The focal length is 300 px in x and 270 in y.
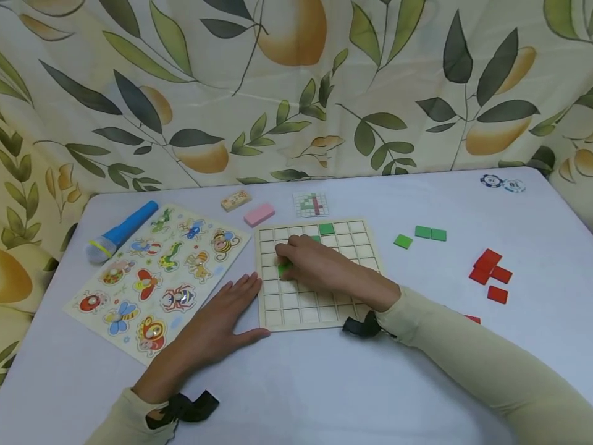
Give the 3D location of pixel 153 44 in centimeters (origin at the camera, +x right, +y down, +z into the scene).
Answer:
(-19.4, -26.8, 38.5)

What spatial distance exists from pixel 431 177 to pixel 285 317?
453 millimetres

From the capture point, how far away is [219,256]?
550mm

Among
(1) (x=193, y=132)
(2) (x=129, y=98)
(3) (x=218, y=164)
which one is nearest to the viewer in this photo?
(2) (x=129, y=98)

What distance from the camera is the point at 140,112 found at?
0.481m

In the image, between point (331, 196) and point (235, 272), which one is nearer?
point (235, 272)

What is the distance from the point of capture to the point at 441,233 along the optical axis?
0.579m

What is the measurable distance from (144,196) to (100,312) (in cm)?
29.0

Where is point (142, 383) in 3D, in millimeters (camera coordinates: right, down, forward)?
(-203, 235, 370)

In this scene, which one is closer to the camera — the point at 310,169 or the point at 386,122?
the point at 386,122

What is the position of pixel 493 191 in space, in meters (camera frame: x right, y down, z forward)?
(0.397, -0.070, 0.645)

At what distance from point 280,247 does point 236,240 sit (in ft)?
0.396

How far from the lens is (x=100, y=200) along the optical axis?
643mm

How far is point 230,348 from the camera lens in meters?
0.433

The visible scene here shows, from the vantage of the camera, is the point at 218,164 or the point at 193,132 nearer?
the point at 193,132

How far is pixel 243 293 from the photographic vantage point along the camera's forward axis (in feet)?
1.608

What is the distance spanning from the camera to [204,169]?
62.0 centimetres

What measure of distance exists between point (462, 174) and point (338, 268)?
1.415ft

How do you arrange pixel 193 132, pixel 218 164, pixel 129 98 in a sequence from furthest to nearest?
pixel 218 164, pixel 193 132, pixel 129 98

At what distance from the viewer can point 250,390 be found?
41.7 cm

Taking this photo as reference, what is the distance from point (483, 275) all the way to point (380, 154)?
0.302 meters

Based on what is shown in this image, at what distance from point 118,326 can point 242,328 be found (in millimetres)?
212

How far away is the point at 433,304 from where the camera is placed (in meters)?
0.389
